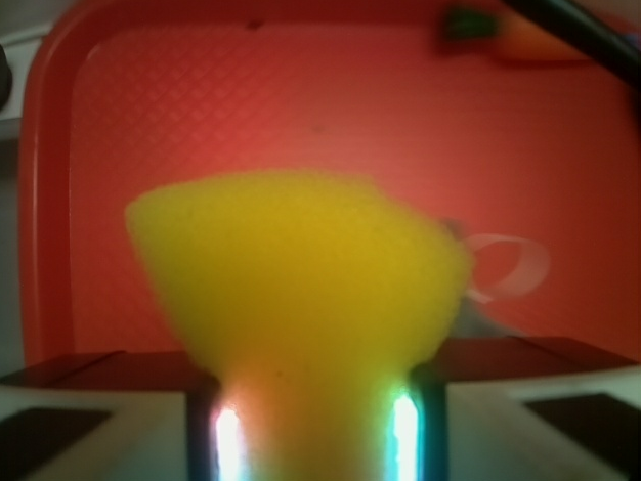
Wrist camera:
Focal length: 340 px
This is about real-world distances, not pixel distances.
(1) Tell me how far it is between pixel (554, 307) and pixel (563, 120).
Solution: 11.3 centimeters
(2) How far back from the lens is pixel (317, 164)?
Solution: 18.4 centimeters
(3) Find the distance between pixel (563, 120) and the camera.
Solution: 20.0 centimeters
